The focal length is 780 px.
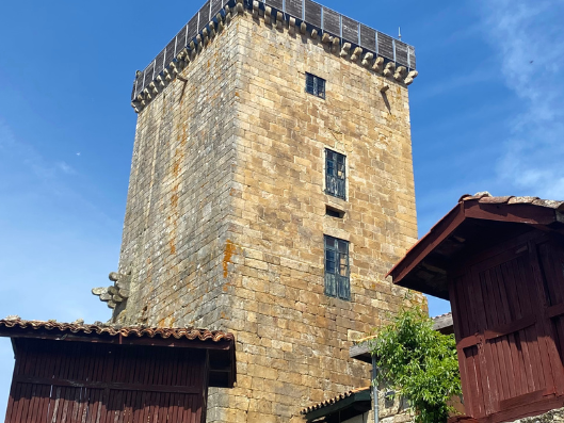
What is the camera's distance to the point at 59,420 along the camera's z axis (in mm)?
12898

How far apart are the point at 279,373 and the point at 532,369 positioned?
10.8 metres

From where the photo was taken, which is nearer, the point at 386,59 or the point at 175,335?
the point at 175,335

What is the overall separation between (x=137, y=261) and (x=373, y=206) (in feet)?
23.6

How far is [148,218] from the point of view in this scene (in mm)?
23364

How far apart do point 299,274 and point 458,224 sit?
11.2 meters

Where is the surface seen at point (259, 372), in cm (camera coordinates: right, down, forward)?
(-50, 365, 1771)

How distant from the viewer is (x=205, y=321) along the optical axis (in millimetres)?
18425

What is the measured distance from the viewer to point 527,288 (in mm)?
8168

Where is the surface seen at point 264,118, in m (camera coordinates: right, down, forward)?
(-0.46, -2.51, 21.28)

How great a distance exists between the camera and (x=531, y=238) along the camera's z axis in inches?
324

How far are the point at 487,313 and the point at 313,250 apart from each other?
11.8 m

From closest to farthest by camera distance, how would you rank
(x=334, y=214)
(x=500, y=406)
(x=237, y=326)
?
(x=500, y=406) < (x=237, y=326) < (x=334, y=214)

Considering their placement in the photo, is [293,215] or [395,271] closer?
[395,271]

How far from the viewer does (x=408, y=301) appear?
21335mm

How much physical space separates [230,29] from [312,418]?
467 inches

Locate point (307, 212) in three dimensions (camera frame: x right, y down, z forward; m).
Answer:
(0.68, 0.03, 20.67)

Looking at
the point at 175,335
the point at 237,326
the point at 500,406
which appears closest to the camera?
the point at 500,406

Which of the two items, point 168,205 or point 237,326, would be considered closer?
point 237,326

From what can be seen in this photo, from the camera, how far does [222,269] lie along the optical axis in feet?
61.0

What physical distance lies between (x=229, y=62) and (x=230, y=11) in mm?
1667

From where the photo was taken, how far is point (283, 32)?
2306cm

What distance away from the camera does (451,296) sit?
9180 mm
